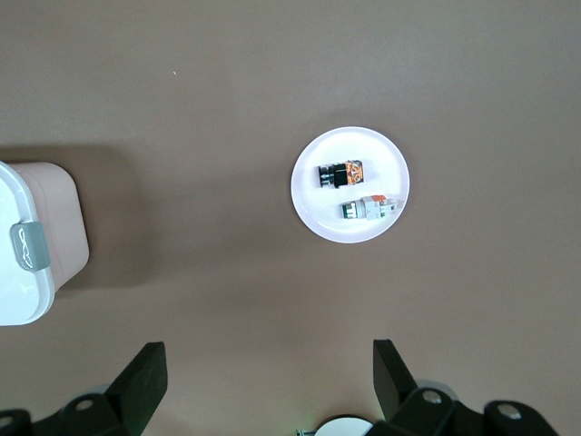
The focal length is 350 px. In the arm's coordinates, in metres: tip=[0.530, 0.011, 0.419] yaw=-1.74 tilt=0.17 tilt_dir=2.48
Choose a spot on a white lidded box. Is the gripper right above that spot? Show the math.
White lidded box: pixel (26, 244)
Where the gripper would land: (303, 189)
Error right in the image ≈ -0.351 m
Error up in the image ≈ -0.045 m
Image right, in the arm's axes = (cos(yaw), sin(yaw)) = (cos(-1.74), sin(-1.74)) = (-0.168, -0.986)
Image up, in the arm's axes = (-sin(yaw), cos(yaw)) = (0.986, -0.168)
Move = error right * image right + error up * image up = -0.351 * (-0.168, -0.986) + (-0.045) * (0.986, -0.168) = (0.015, 0.354) m
Goal = tip + move = (0.530, 0.011) + (0.015, 0.354) = (0.545, 0.365) m
Distance to move = sqrt(0.015^2 + 0.354^2) = 0.354 m
Lined up (within 0.02 m)? 0.354 >= 0.02, so no
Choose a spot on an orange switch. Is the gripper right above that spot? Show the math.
Orange switch: pixel (341, 172)
Where the gripper would land: (303, 189)
Error right in the image ≈ 0.059 m
Error up in the image ≈ 0.031 m
Image right, in the arm's axes = (cos(yaw), sin(yaw)) = (cos(-1.74), sin(-1.74)) = (-0.168, -0.986)
Image up, in the arm's axes = (-sin(yaw), cos(yaw)) = (0.986, -0.168)
Move = error right * image right + error up * image up = 0.059 * (-0.168, -0.986) + 0.031 * (0.986, -0.168) = (0.021, -0.063) m
Goal = tip + move = (0.530, 0.011) + (0.021, -0.063) = (0.551, -0.052) m
Distance to move = sqrt(0.021^2 + (-0.063)^2) = 0.066 m
Lined up (within 0.02 m)? 0.066 >= 0.02, so no
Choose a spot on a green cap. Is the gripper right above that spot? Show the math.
Green cap: pixel (368, 209)
Where the gripper would land: (303, 189)
Error right in the image ≈ 0.100 m
Error up in the image ≈ -0.026 m
Image right, in the arm's axes = (cos(yaw), sin(yaw)) = (cos(-1.74), sin(-1.74)) = (-0.168, -0.986)
Image up, in the arm's axes = (-sin(yaw), cos(yaw)) = (0.986, -0.168)
Move = error right * image right + error up * image up = 0.100 * (-0.168, -0.986) + (-0.026) * (0.986, -0.168) = (-0.042, -0.094) m
Goal = tip + move = (0.530, 0.011) + (-0.042, -0.094) = (0.488, -0.083) m
Distance to move = sqrt((-0.042)^2 + (-0.094)^2) = 0.103 m
Lined up (within 0.02 m)? 0.103 >= 0.02, so no
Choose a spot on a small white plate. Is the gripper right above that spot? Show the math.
Small white plate: pixel (349, 233)
Where the gripper would land: (303, 189)
Error right in the image ≈ 0.074 m
Error up in the image ≈ -0.074 m
Image right, in the arm's axes = (cos(yaw), sin(yaw)) = (cos(-1.74), sin(-1.74)) = (-0.168, -0.986)
Image up, in the arm's axes = (-sin(yaw), cos(yaw)) = (0.986, -0.168)
Move = error right * image right + error up * image up = 0.074 * (-0.168, -0.986) + (-0.074) * (0.986, -0.168) = (-0.085, -0.061) m
Goal = tip + move = (0.530, 0.011) + (-0.085, -0.061) = (0.445, -0.050) m
Distance to move = sqrt((-0.085)^2 + (-0.061)^2) = 0.105 m
Lined up (within 0.02 m)? 0.105 >= 0.02, so no
